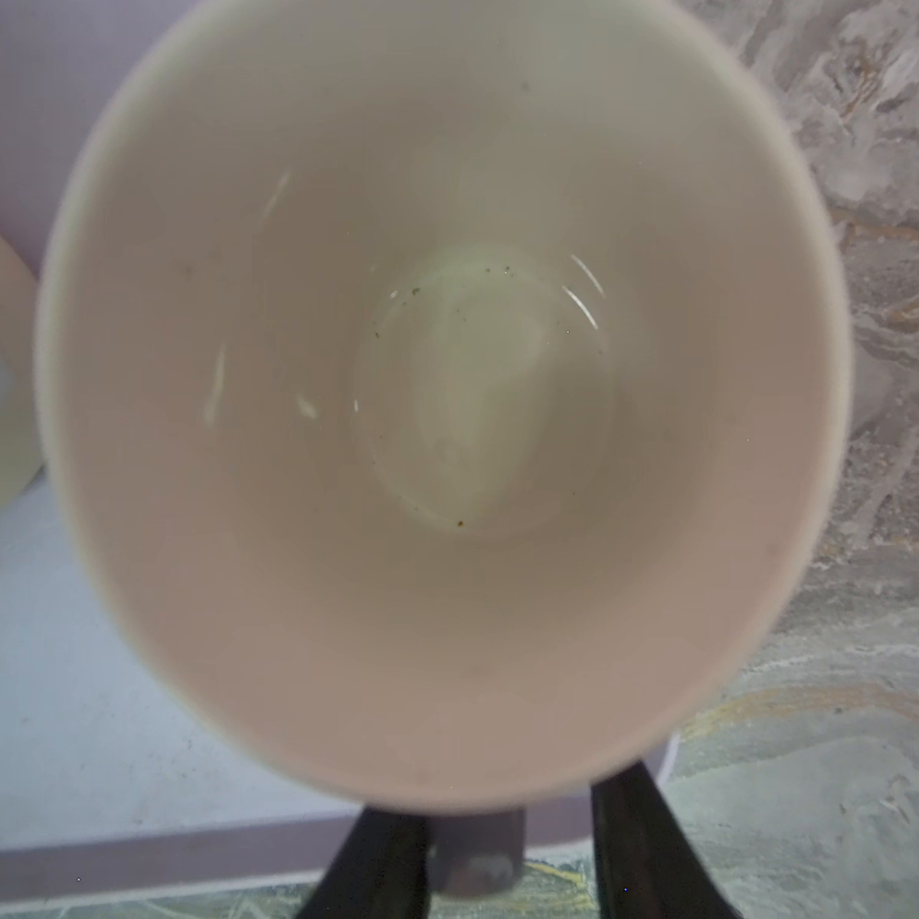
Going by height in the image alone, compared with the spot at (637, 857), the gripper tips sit higher.
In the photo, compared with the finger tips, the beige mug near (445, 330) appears higher.
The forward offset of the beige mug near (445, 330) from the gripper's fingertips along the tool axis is 7.0 centimeters.
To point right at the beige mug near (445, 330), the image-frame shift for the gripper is up.
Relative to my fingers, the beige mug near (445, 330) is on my left.
